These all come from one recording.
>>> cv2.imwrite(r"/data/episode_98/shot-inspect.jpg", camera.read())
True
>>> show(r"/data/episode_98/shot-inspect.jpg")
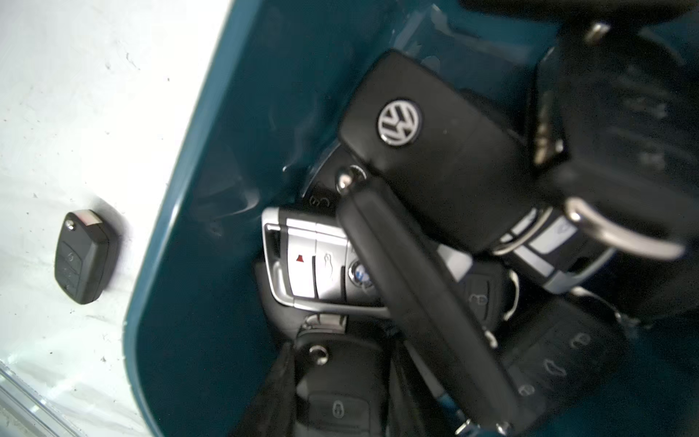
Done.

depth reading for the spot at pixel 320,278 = 93 mm
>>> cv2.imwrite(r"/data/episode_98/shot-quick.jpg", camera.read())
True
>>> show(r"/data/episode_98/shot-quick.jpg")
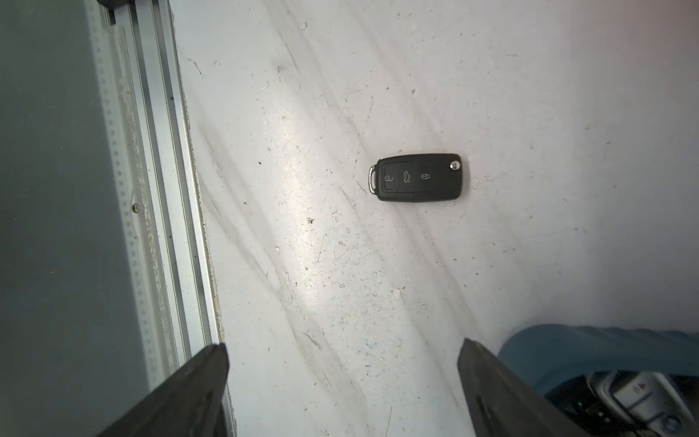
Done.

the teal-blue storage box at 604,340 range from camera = 148 mm
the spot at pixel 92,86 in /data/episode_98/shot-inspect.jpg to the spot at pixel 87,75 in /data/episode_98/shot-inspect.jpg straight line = 6 mm
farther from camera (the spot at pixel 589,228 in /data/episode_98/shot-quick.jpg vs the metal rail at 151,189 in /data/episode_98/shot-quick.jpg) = the metal rail at 151,189 in /data/episode_98/shot-quick.jpg
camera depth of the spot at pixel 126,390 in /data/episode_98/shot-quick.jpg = 292 mm
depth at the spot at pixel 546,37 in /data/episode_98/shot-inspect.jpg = 84 mm
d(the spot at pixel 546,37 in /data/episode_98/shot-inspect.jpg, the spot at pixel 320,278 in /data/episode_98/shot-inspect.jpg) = 112 mm
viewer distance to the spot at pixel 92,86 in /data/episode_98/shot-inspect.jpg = 144 mm
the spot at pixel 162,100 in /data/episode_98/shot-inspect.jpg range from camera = 133 mm
